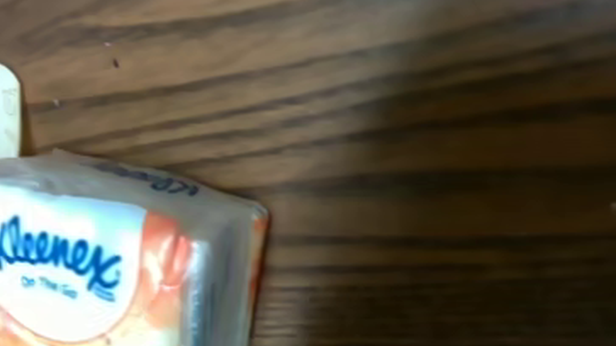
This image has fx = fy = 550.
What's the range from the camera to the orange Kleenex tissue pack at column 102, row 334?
0.087 metres

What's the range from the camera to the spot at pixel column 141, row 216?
0.086 metres

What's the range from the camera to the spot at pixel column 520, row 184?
0.086 metres

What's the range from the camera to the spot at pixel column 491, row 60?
0.085 metres

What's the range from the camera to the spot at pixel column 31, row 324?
0.092 metres

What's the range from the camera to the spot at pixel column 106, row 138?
0.115 metres

